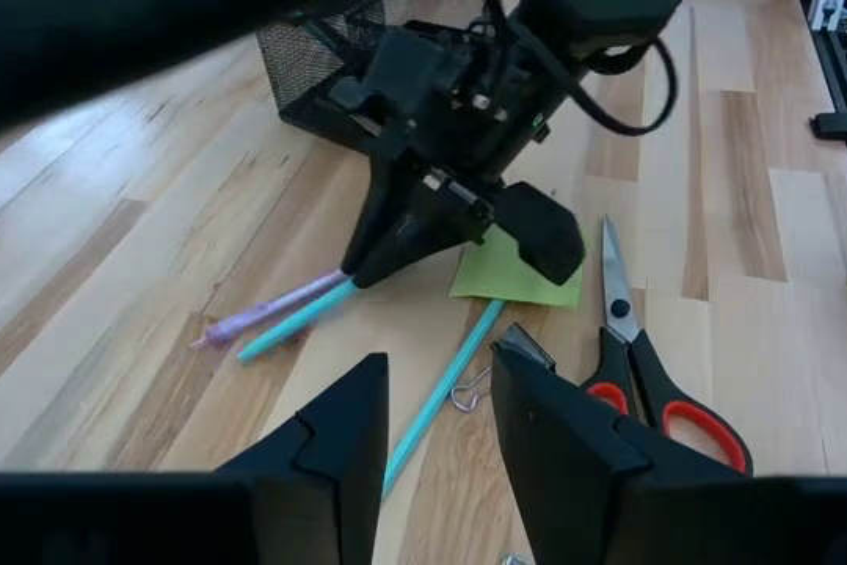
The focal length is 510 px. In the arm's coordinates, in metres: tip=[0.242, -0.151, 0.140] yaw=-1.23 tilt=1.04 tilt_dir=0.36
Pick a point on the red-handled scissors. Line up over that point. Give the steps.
Red-handled scissors: pixel (645, 377)
Going straight down, the gripper lands at: (434, 549)
Offset right in the picture ~ 0.113 m
Offset up in the picture ~ 0.078 m
Picture right, in the arm's axes = (cos(yaw), sin(yaw)) = (cos(-1.23), sin(-1.23)) = (0.334, -0.942)
Picture up, in the arm's axes = (-sin(yaw), cos(yaw)) = (0.942, 0.334)
Move = offset right * picture right + offset up * picture up = 0.113 * (0.334, -0.942) + 0.078 * (0.942, 0.334) = (0.111, -0.080) m
New position = tip + move = (0.242, -0.151) + (0.111, -0.080) = (0.353, -0.231) m
Distance to move = sqrt(0.111**2 + (-0.080)**2) = 0.137 m
Lined up to begin with (within 0.02 m)? 0.137 >= 0.02, so no
